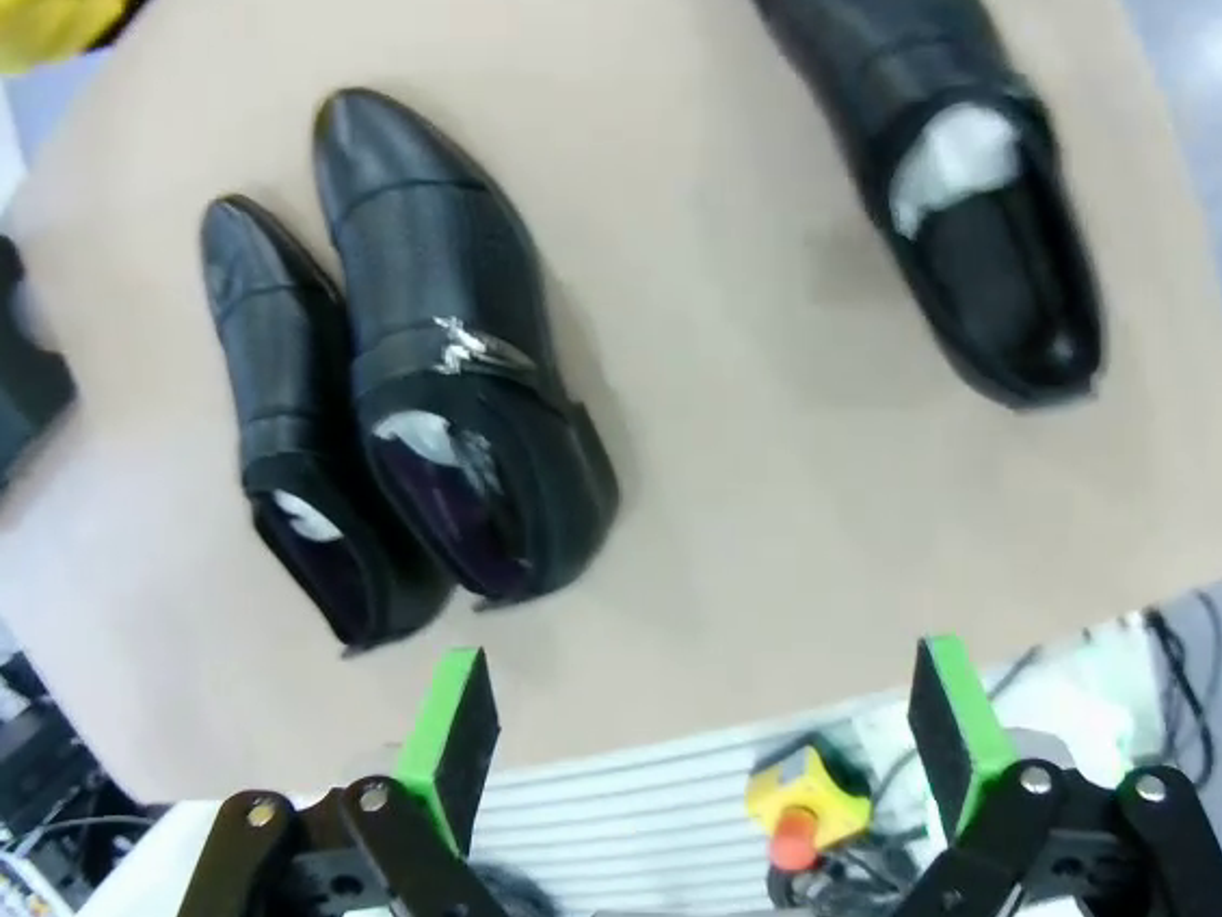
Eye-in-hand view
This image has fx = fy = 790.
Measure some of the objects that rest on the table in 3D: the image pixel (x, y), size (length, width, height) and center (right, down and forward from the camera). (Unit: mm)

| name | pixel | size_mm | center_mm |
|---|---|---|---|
| black leather shoe | [472, 433] | [249, 79, 94] | [-77, -62, 357] |

